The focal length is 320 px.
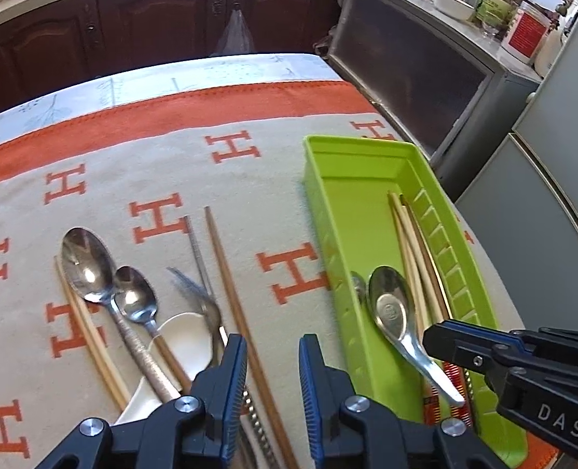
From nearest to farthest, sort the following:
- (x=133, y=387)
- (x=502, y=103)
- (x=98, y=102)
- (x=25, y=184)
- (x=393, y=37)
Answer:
(x=133, y=387), (x=25, y=184), (x=98, y=102), (x=502, y=103), (x=393, y=37)

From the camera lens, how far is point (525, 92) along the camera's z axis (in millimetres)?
491

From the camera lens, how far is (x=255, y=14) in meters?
0.81

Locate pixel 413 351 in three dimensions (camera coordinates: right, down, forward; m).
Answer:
(0.091, 0.083, 0.208)

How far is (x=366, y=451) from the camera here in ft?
0.20

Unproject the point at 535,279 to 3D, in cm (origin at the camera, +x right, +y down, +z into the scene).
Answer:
(50.9, 8.0, 50.7)

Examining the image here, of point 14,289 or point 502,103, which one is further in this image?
point 502,103

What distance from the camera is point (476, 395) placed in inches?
7.85

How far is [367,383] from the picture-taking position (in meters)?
0.17

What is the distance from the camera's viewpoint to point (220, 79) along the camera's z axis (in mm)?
396

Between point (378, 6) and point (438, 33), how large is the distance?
238 millimetres

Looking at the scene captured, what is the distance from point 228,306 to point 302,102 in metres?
0.27

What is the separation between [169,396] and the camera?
16.8 centimetres

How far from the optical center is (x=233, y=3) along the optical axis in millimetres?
750

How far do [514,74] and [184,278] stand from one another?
2.177ft

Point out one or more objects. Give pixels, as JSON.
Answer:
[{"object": "brown chopstick", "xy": [252, 352]}]

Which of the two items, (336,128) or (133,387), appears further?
(336,128)

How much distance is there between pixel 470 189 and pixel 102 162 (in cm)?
71.2
